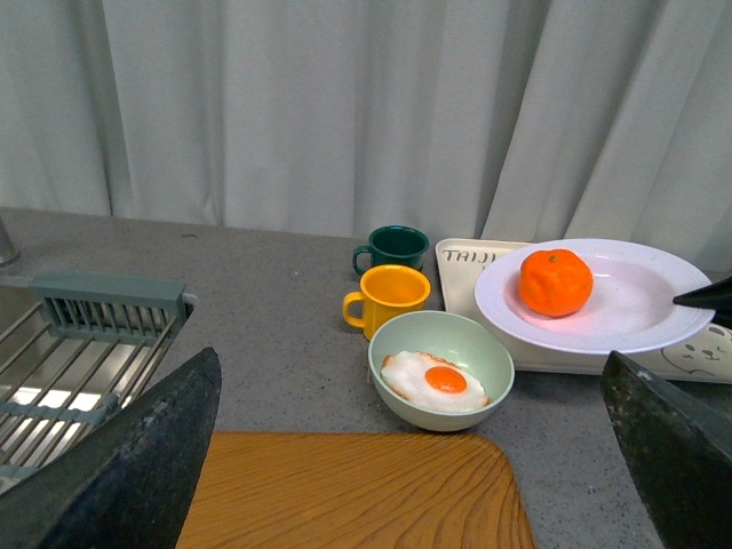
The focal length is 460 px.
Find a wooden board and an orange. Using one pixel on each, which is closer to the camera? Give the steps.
Wooden board: pixel (339, 491), depth ≈ 35.7 cm
Orange: pixel (555, 280), depth ≈ 44.4 cm
Depths: 35.7 < 44.4
Closer: wooden board
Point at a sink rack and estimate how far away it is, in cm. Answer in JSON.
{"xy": [93, 340], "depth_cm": 60.4}
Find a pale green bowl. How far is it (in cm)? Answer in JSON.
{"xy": [455, 337], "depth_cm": 47.4}
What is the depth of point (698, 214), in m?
0.657
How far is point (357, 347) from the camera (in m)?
0.516
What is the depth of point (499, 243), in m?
0.701
